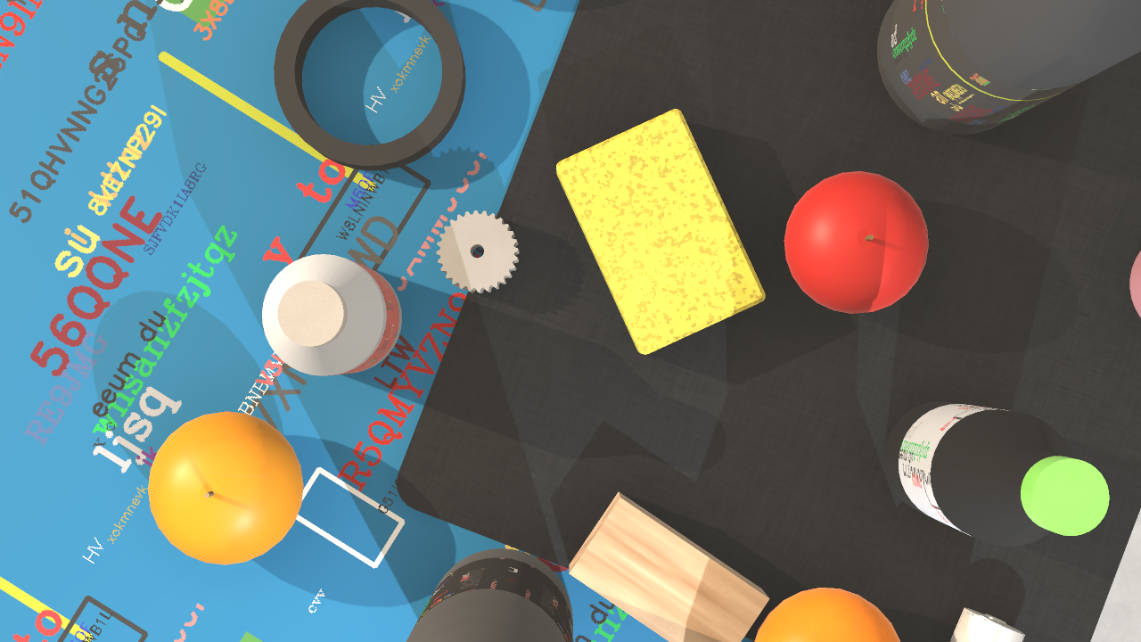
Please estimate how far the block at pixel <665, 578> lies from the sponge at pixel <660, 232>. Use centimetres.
17.4 centimeters
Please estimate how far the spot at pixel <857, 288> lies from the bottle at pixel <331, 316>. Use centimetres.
25.8 centimeters
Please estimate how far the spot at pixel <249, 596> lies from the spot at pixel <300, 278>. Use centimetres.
19.7 centimeters
